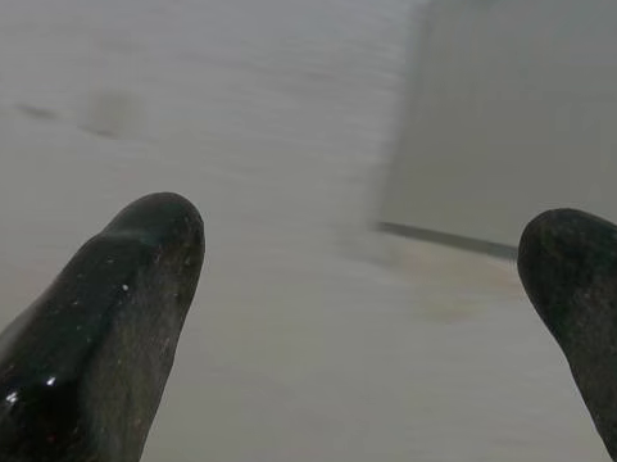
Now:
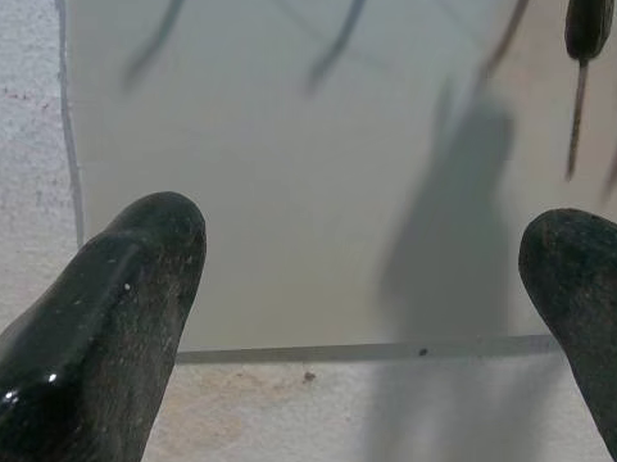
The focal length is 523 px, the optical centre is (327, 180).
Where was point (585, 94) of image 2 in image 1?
out of view
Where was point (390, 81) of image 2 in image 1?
out of view
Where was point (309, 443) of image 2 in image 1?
hidden
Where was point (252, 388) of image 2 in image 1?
hidden
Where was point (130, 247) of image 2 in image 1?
on the gripper
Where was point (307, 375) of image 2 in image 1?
hidden
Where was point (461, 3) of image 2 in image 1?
out of view
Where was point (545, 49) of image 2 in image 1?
out of view
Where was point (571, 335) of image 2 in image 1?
on the gripper
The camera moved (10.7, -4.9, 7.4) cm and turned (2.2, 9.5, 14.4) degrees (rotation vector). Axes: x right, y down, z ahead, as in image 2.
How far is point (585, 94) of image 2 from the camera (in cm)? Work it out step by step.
Match in image 1: out of view, so can't triangulate
Estimated depth ≈ 19.1 cm
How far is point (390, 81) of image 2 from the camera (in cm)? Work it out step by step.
Match in image 1: out of view, so can't triangulate
Estimated depth ≈ 18.1 cm
